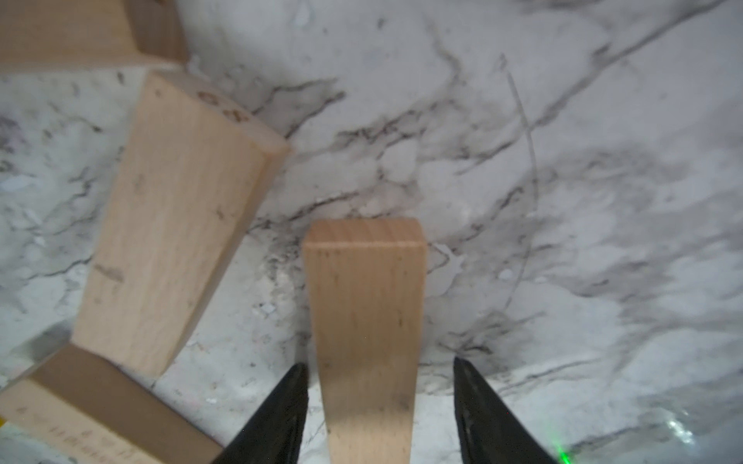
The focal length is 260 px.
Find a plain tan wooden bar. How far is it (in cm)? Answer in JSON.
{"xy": [372, 413], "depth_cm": 8.2}
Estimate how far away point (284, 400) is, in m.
0.076
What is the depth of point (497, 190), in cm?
6.9
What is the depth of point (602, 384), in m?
0.100
